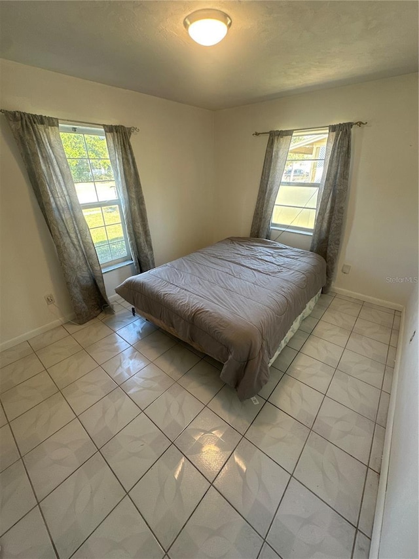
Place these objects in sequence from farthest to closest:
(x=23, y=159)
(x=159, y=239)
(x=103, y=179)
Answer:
1. (x=159, y=239)
2. (x=103, y=179)
3. (x=23, y=159)

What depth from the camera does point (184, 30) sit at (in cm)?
133

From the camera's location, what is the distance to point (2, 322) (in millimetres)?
2080

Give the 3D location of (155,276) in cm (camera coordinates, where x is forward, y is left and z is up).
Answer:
(215, 52, 3)

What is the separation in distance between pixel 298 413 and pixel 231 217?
9.46 feet

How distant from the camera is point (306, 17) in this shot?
4.00 ft

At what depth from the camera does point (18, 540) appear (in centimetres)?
104

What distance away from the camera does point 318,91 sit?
95.1 inches

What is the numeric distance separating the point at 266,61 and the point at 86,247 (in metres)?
2.27

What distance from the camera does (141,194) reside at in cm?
265

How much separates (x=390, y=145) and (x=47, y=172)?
3.24 metres

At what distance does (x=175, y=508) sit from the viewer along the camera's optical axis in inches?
44.3

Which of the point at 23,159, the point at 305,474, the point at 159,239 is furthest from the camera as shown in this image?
the point at 159,239

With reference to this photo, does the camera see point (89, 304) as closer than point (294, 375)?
No

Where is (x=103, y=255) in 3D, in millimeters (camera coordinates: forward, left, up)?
(2709, 1296, 287)

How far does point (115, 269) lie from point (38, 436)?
1.78 meters

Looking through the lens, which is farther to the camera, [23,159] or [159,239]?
[159,239]

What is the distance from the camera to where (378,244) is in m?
2.52

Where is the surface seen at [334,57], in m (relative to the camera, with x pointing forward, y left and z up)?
(1.66, -0.93, 1.66)

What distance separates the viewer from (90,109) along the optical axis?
7.05ft

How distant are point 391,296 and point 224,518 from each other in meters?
2.71

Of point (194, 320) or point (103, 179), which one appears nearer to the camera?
point (194, 320)

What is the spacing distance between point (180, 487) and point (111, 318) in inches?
70.5
